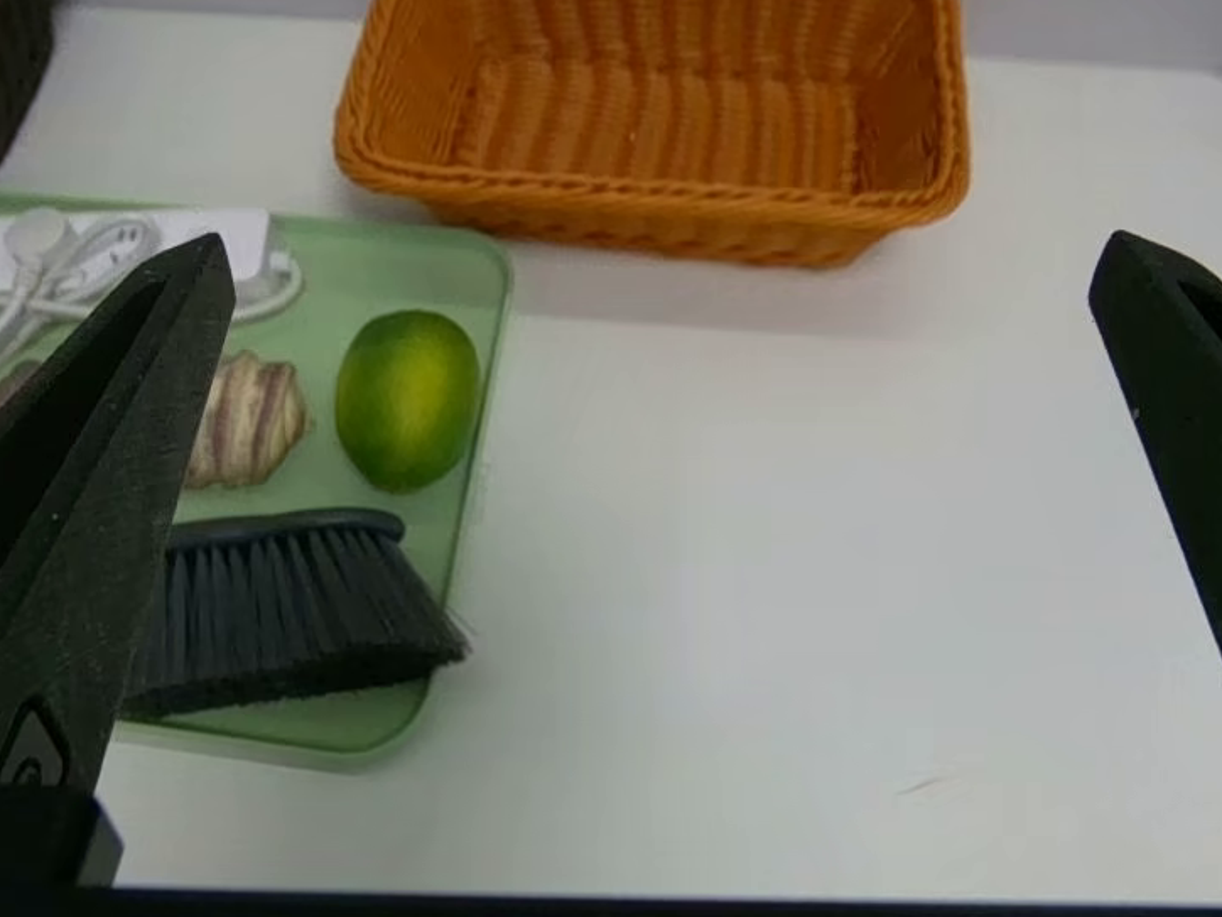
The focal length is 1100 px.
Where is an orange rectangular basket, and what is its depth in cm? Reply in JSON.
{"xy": [642, 83], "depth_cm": 63.2}
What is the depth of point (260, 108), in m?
0.636
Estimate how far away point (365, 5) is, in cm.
67.0
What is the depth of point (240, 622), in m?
0.430
